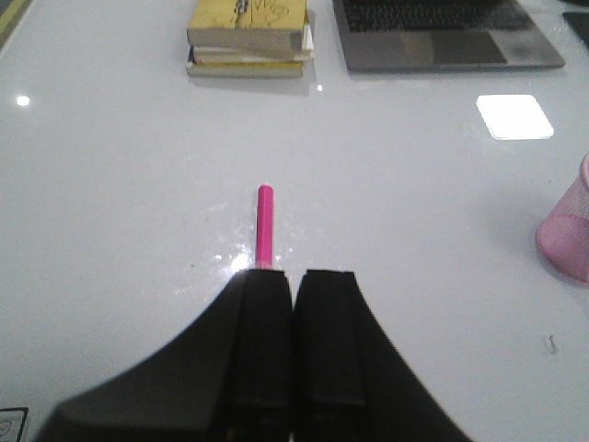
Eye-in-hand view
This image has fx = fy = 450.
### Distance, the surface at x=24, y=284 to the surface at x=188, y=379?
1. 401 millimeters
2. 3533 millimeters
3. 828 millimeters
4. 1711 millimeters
1

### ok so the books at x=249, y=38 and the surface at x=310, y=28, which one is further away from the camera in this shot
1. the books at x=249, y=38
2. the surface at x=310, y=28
2

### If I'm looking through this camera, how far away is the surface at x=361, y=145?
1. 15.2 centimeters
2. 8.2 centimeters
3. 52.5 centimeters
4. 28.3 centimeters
3

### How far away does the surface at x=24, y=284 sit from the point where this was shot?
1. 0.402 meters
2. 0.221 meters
1

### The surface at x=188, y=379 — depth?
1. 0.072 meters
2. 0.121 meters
1

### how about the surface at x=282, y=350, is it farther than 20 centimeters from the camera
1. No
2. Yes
1

